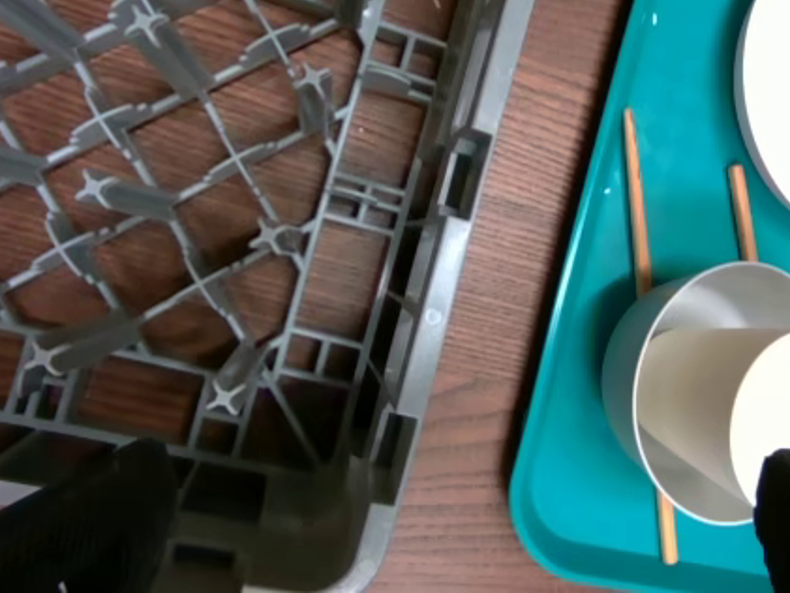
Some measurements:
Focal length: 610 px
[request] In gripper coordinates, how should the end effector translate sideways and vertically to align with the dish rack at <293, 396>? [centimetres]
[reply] 7.9 left, 10.6 down
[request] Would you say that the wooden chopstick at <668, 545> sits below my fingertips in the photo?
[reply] yes
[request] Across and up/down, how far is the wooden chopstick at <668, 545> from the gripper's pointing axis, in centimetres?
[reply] 10.6 right, 20.6 down
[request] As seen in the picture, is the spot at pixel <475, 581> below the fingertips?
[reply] yes
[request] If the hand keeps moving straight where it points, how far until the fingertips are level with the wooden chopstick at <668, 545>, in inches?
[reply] 5.9
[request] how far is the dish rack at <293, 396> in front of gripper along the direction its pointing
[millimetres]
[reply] 149
